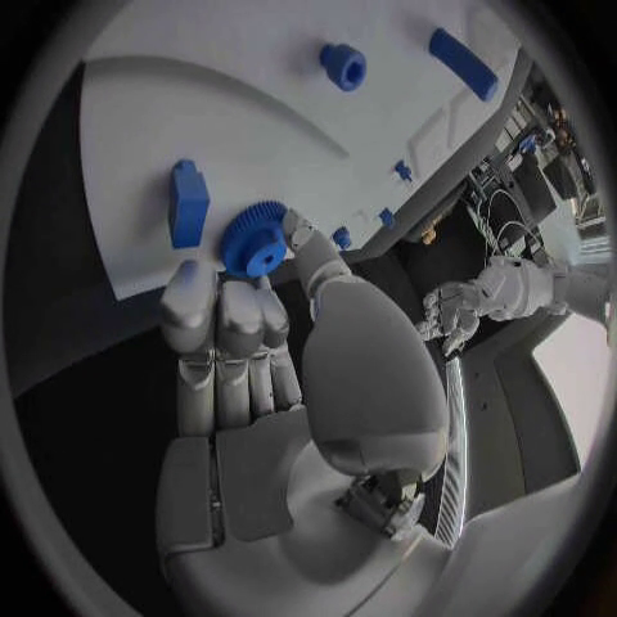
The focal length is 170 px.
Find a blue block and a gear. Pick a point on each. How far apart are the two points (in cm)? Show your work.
Blue block: pixel (188, 205), depth: about 4.9 cm
Gear: pixel (251, 246), depth: about 11.1 cm
Gap across the image: about 0.7 cm
Depth gap = 11.1 - 4.9 = 6.2 cm
Total distance = sqrt(gap across the image^2 + depth gap^2) = sqrt(0.7^2 + 6.2^2) = 6.2 cm
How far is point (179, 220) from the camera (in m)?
0.05
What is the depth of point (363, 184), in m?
0.15
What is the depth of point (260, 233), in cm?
11.1
